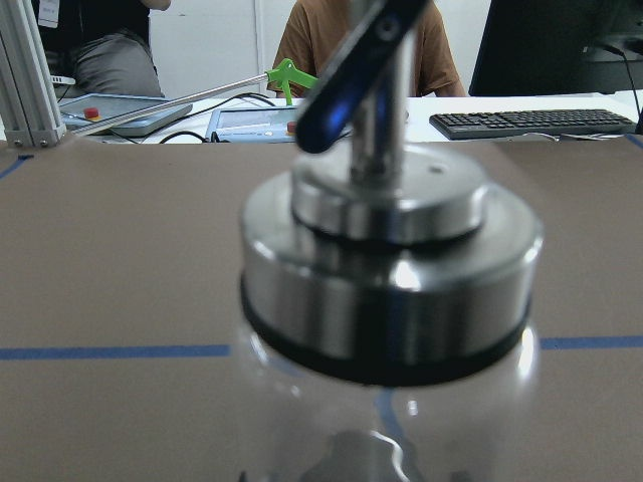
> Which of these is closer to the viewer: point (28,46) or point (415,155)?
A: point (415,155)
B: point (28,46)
A
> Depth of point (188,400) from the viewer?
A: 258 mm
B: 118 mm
A
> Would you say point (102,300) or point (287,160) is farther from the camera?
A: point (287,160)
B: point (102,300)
A
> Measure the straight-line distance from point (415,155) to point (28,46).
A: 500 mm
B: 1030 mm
A
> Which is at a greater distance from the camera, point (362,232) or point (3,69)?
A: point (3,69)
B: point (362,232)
A
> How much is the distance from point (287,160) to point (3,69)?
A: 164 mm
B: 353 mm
B
